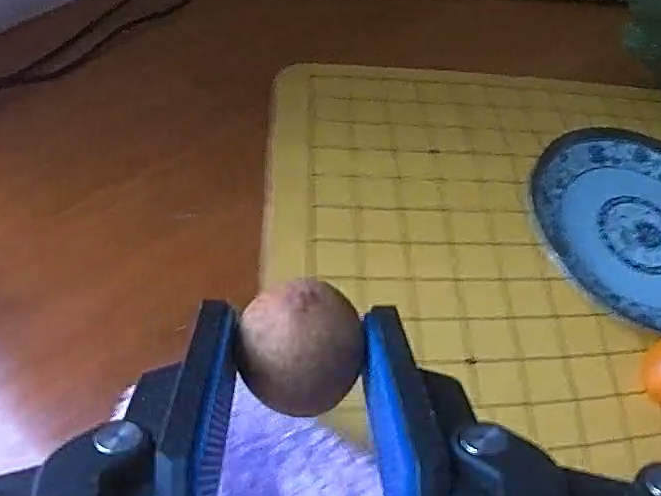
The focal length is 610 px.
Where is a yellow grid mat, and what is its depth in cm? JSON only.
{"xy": [397, 162], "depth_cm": 34.1}
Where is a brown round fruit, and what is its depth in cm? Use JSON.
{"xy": [300, 347], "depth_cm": 10.6}
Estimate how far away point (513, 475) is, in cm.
6.8
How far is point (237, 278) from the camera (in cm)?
28.5
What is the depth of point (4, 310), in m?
0.265
